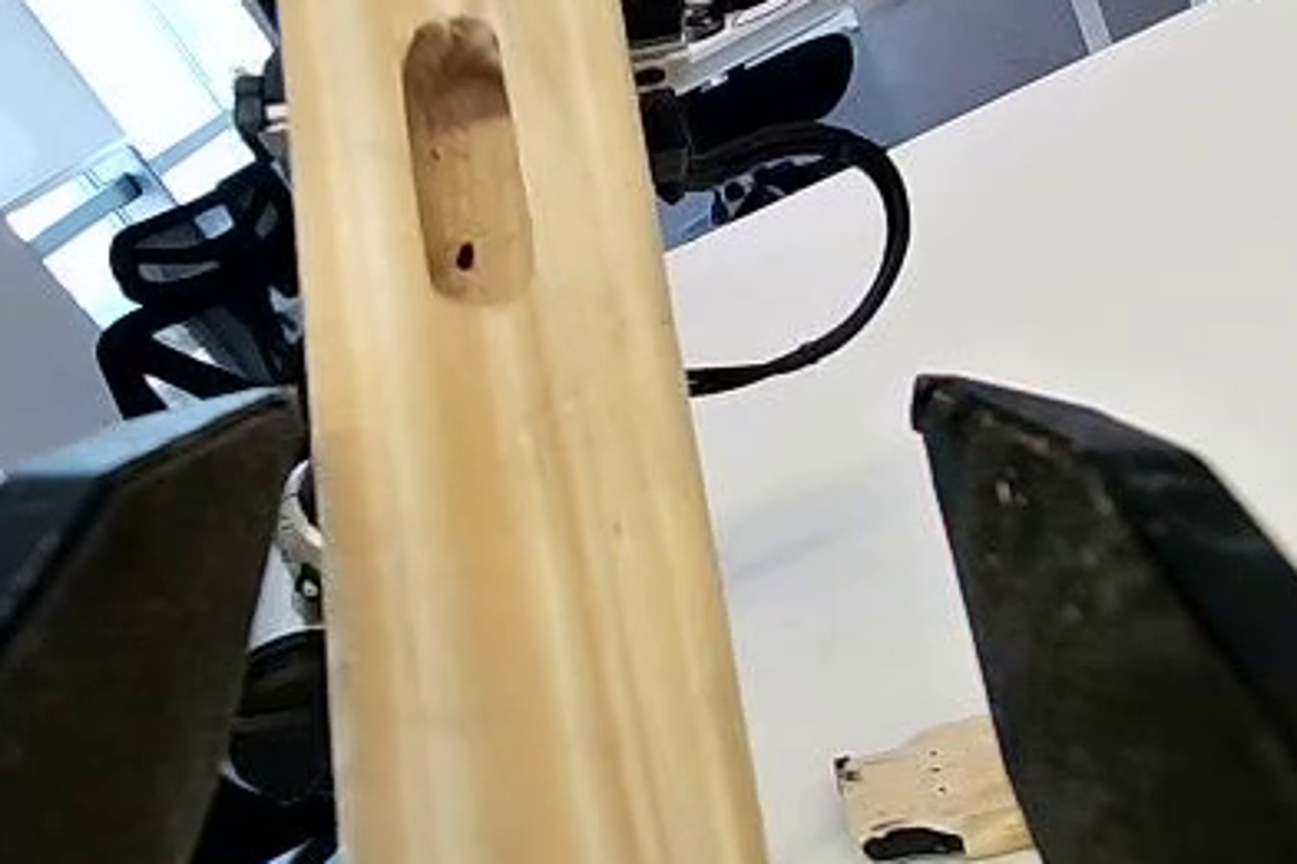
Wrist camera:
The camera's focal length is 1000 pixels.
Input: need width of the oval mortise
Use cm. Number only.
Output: 1.2
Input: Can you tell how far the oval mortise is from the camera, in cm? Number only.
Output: 11.0
